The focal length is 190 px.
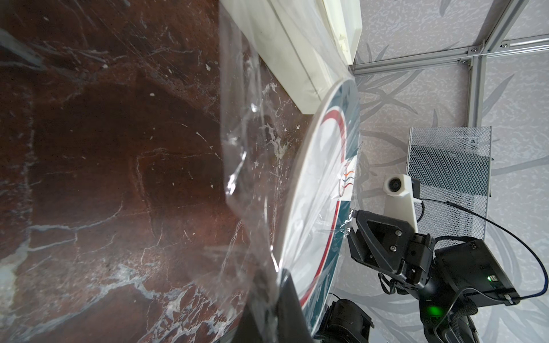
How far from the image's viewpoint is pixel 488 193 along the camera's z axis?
532 mm

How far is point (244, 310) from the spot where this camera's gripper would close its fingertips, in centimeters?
2.8

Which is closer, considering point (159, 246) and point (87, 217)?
point (87, 217)

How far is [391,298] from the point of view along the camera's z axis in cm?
64.5

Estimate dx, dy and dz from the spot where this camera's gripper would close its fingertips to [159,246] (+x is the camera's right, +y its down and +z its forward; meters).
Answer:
(-0.101, 0.012, 0.074)

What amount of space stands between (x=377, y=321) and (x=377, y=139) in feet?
1.984

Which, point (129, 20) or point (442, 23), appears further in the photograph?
point (442, 23)

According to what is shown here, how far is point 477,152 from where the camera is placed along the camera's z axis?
0.543m

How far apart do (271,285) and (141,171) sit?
135mm

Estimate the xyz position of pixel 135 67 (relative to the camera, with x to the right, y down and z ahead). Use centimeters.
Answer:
(-10.1, -7.1, 14.1)

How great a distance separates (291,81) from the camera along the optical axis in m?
0.296

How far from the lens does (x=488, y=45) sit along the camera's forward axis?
57.0 cm

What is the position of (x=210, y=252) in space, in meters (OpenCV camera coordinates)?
(-0.071, 0.088, 0.220)

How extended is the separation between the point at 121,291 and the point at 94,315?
18 mm

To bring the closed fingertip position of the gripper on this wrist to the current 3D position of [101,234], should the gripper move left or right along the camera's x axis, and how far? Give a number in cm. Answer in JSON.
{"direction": "left", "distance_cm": 12.0}

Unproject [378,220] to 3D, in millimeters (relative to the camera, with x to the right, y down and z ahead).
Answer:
(136, 61, 248)

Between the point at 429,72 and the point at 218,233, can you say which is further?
the point at 429,72

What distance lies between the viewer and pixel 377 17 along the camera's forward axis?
59.2 centimetres

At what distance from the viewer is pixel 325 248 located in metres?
0.172

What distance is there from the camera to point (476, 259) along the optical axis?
0.250 meters

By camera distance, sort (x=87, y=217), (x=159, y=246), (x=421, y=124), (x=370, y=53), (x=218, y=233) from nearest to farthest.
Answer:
(x=87, y=217) → (x=159, y=246) → (x=218, y=233) → (x=421, y=124) → (x=370, y=53)

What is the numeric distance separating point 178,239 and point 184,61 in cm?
15.3

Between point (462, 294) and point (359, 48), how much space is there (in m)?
0.742

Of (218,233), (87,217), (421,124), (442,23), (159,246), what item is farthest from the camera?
(421,124)

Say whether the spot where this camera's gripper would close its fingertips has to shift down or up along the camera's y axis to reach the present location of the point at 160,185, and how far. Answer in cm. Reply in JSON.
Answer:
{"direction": "up", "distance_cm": 3.9}

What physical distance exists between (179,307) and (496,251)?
81.1 centimetres

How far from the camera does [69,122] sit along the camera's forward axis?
11.5 cm
